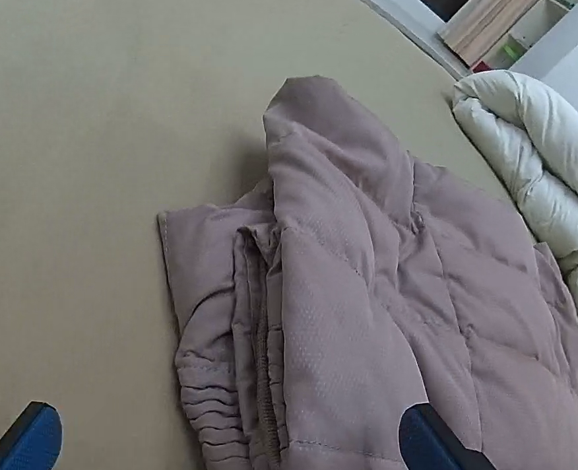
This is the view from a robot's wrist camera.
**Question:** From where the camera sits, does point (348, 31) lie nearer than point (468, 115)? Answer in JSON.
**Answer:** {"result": true}

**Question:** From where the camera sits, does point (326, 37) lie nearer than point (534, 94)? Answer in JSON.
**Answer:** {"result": true}

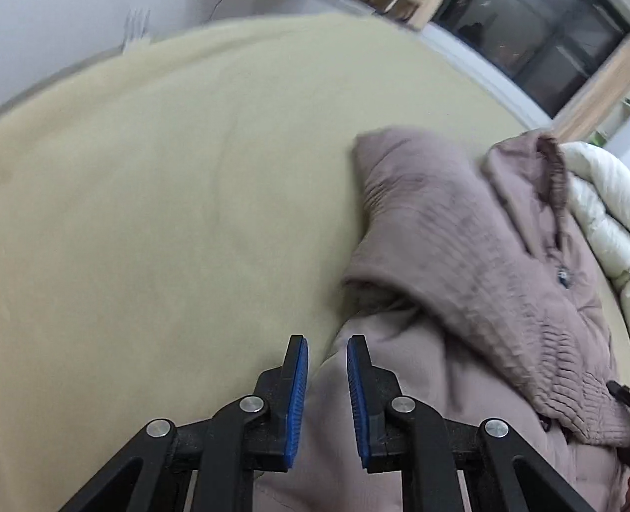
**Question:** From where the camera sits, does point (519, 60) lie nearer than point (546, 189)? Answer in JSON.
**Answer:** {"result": false}

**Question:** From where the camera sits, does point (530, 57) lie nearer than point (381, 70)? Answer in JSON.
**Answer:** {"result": false}

